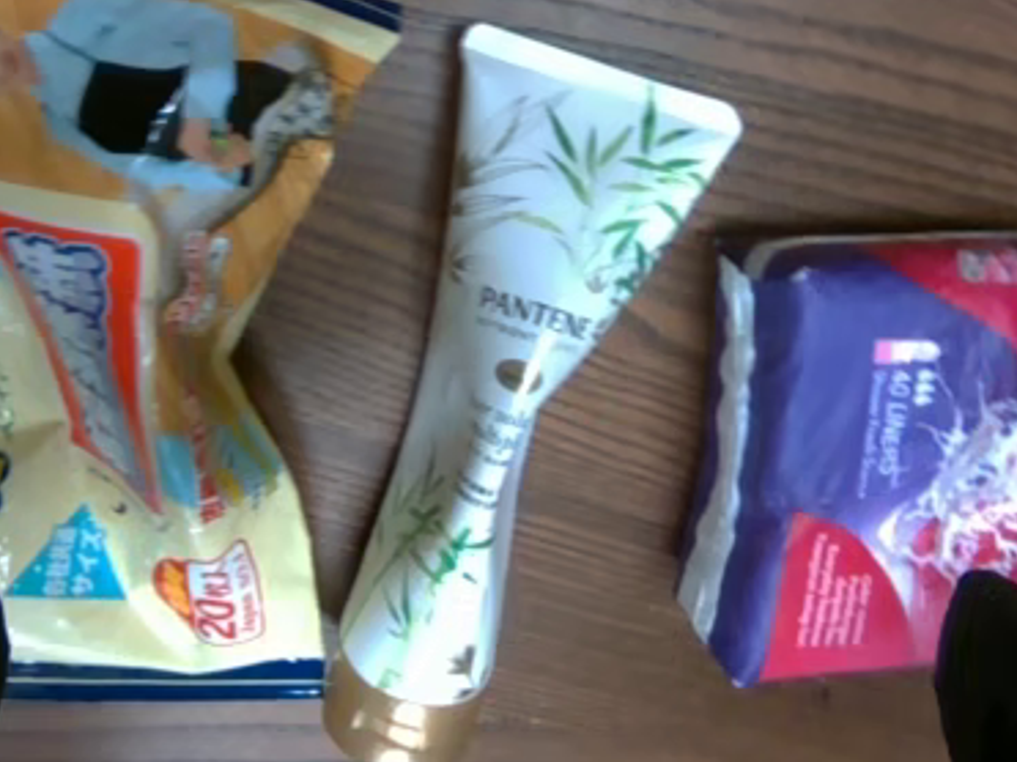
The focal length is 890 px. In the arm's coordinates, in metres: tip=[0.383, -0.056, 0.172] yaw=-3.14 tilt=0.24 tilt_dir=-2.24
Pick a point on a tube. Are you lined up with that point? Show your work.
Tube: at (596, 149)
Where the gripper would land: (364, 258)
Offset right in the image ≈ 0.059 m
Offset up in the image ≈ 0.036 m
Image right, in the arm's axes = (cos(yaw), sin(yaw)) = (cos(-3.14), sin(-3.14)) = (-1.000, -0.002)
Image up, in the arm's axes = (-sin(yaw), cos(yaw)) = (0.002, -1.000)
Move = offset right · image right + offset up · image up = 0.059 · (-1.000, -0.002) + 0.036 · (0.002, -1.000) = (-0.059, -0.036) m
Target = tip + move = (0.383, -0.056) + (-0.059, -0.036) = (0.324, -0.092) m
Distance to move = √((-0.059)² + (-0.036)²) = 0.069 m
Lined up (within 0.02 m)? 0.069 ≥ 0.02, so no
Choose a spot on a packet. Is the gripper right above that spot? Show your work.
Packet: at (949, 363)
Where the gripper would land: (364, 258)
Offset right in the image ≈ 0.149 m
Offset up in the image ≈ -0.017 m
Image right, in the arm's axes = (cos(yaw), sin(yaw)) = (cos(-3.14), sin(-3.14)) = (-1.000, -0.002)
Image up, in the arm's axes = (-sin(yaw), cos(yaw)) = (0.002, -1.000)
Move = offset right · image right + offset up · image up = 0.149 · (-1.000, -0.002) + (-0.017) · (0.002, -1.000) = (-0.149, 0.017) m
Target = tip + move = (0.383, -0.056) + (-0.149, 0.017) = (0.234, -0.039) m
Distance to move = √((-0.149)² + 0.017²) = 0.150 m
Lined up (within 0.02 m)? 0.150 ≥ 0.02, so no
